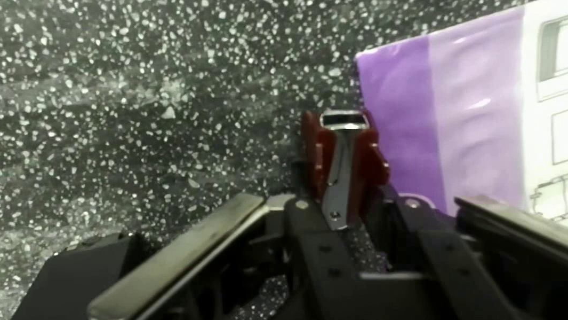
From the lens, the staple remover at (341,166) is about 15 cm away.
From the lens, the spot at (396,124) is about 18 cm away.
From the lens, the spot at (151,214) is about 18 cm away.
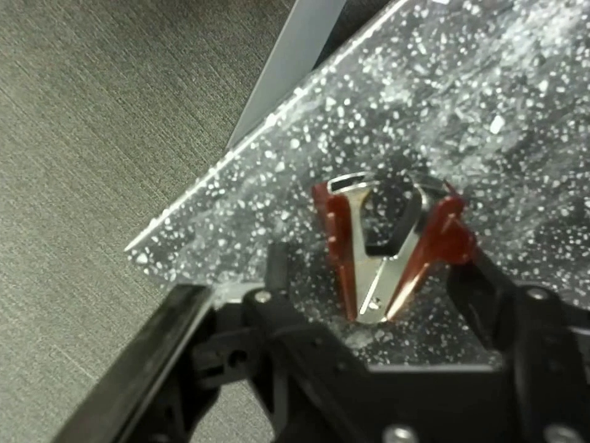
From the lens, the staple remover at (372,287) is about 16 cm away.
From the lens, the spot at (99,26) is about 91 cm away.
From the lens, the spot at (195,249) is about 17 cm away.
